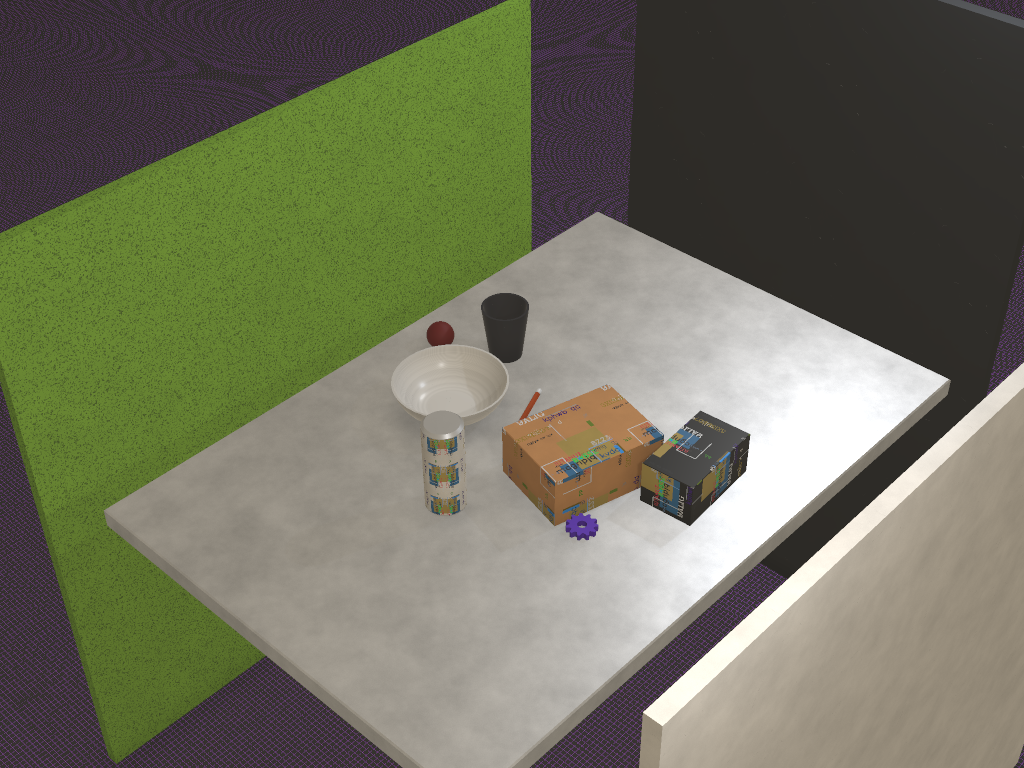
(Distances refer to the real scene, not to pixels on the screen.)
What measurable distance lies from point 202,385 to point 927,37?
1101 millimetres

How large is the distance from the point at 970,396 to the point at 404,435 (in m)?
0.834

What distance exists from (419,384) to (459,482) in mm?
251

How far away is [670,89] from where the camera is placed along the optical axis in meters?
2.293

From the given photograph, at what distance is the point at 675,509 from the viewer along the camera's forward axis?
183.5 cm

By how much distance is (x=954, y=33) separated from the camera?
1904mm

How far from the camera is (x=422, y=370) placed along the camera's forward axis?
2.041 meters

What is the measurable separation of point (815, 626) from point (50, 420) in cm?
108.3

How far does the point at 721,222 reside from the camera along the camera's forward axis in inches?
92.53

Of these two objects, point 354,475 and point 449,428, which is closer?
point 449,428

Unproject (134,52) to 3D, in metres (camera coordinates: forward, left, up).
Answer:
(4.306, 1.094, 0.961)

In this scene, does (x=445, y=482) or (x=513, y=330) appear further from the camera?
(x=513, y=330)

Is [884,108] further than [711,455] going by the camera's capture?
Yes

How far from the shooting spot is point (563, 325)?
2161 millimetres

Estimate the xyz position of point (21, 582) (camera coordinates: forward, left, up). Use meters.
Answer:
(2.663, 0.879, -0.356)

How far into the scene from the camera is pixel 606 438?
1850mm

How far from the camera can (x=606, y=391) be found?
192.3 centimetres
